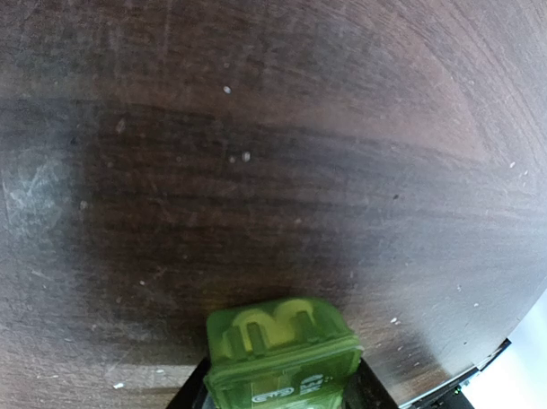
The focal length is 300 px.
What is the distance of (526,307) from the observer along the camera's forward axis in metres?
0.33

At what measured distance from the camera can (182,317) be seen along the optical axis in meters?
0.08

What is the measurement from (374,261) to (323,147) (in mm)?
49

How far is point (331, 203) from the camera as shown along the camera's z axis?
0.08 metres

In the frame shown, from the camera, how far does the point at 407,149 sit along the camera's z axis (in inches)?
3.01

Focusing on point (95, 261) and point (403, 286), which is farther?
point (403, 286)

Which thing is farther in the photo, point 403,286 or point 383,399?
point 403,286

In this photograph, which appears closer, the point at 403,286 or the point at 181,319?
the point at 181,319

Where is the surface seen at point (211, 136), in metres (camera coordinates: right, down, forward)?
(-0.012, -0.013, 0.057)

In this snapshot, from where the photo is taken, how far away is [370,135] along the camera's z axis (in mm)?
70

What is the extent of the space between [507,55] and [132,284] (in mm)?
134

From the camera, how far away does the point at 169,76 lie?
0.159 ft

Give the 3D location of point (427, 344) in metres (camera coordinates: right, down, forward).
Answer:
(0.107, 0.097, 0.176)

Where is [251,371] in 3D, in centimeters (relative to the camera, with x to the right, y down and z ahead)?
(-0.6, 4.0, 6.5)

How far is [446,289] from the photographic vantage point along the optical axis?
0.14 m

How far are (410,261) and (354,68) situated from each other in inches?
3.07

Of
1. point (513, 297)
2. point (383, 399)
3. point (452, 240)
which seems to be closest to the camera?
point (383, 399)

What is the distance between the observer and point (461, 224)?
0.11 m

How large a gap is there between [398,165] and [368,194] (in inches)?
0.46

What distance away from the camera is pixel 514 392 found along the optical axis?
0.43 meters

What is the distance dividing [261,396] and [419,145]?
0.08 meters

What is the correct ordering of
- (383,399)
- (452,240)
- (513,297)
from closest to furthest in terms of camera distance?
1. (383,399)
2. (452,240)
3. (513,297)

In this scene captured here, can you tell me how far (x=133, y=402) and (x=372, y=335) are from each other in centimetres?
11.1
